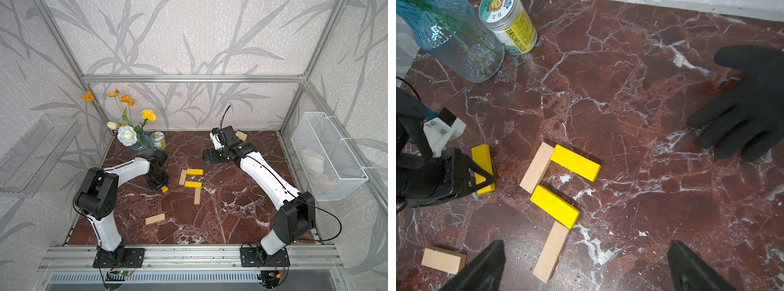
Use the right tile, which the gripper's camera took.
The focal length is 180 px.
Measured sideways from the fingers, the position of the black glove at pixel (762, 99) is twenty-six centimetres right.
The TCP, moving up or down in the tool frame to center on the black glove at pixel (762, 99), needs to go three centimetres up.
